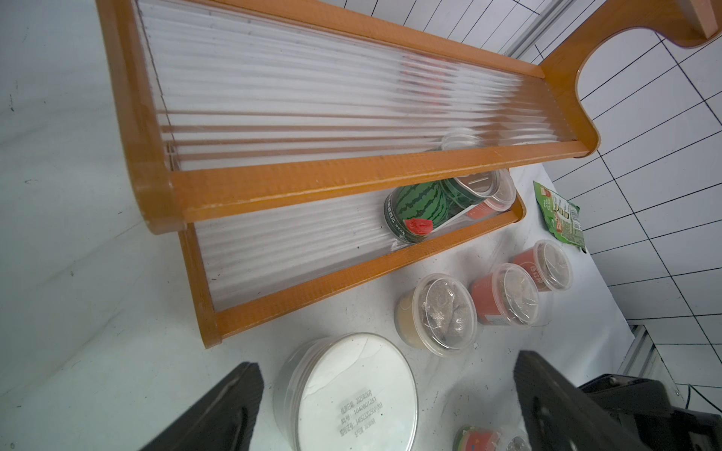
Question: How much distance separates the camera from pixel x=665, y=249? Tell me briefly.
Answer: The distance from the camera to pixel x=665, y=249 is 21.5 in.

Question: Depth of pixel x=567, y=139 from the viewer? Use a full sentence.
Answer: Relative to the camera, pixel x=567, y=139 sits at a depth of 13.4 in.

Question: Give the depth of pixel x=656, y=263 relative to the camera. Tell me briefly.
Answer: The depth at pixel x=656, y=263 is 22.0 in.

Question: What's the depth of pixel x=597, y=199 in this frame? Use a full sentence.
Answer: The distance from the camera to pixel x=597, y=199 comes out to 24.5 in.

